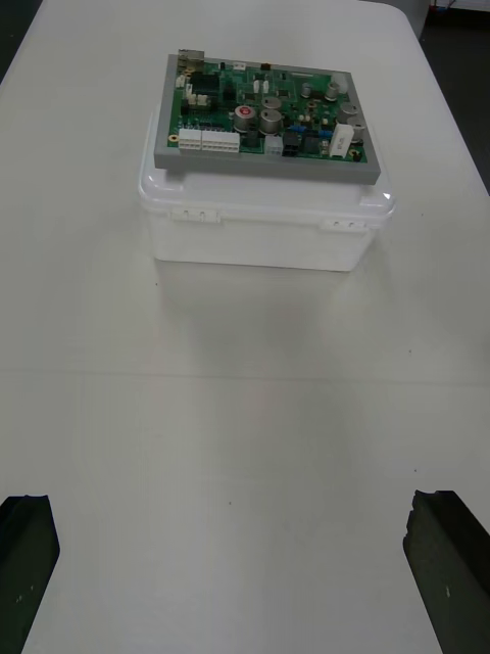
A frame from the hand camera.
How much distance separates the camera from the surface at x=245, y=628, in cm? 29.2 centimetres
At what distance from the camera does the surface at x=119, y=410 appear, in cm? 36.4 centimetres
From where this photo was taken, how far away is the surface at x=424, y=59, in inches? 30.5 inches
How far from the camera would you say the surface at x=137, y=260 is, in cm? 45.1 centimetres
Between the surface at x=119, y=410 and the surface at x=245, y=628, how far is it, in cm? 19.9 centimetres
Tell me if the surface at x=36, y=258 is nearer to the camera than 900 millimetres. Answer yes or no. yes
